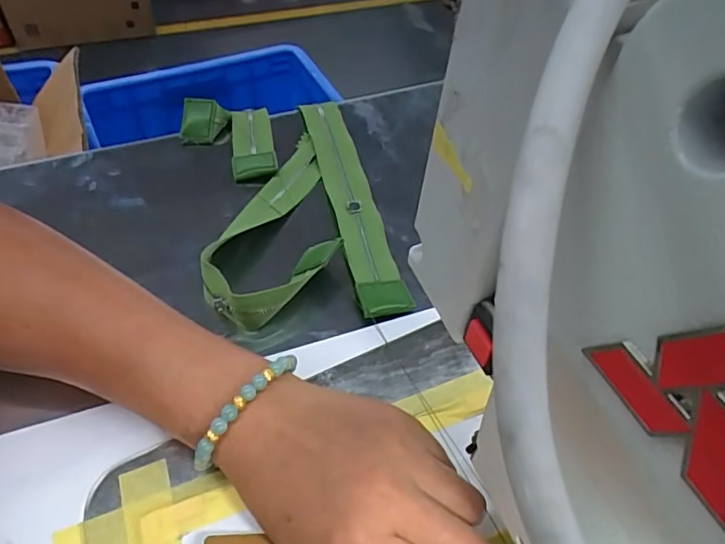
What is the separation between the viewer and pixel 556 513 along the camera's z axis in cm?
8.2

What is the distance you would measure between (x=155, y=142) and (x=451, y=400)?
308mm

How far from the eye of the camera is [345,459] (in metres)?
0.223

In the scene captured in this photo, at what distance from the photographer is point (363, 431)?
0.234 m

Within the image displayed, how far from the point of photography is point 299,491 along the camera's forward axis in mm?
224

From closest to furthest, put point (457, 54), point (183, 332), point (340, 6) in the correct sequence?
point (457, 54) → point (183, 332) → point (340, 6)

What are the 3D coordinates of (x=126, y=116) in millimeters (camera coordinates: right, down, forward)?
(-353, -232, 799)

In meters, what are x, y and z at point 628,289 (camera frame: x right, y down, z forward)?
(0.049, 0.003, 0.101)

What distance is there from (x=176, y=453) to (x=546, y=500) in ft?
0.798

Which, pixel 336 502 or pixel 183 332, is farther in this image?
pixel 183 332

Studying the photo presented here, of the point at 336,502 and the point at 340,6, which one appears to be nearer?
the point at 336,502

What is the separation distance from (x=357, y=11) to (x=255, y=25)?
0.488 metres

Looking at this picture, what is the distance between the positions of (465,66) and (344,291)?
0.766 feet

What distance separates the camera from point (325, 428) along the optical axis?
239 millimetres

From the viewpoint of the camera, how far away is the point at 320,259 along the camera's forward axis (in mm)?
345

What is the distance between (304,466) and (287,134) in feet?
0.987

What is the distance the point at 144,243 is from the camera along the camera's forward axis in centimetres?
37.4

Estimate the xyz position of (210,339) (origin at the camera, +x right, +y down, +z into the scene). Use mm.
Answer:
(-79, 35, 278)

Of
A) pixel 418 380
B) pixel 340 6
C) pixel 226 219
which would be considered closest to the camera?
pixel 418 380

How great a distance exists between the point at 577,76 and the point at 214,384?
0.214m

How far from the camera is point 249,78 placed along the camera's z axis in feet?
2.781

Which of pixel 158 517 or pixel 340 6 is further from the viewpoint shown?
pixel 340 6

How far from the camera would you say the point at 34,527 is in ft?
0.835
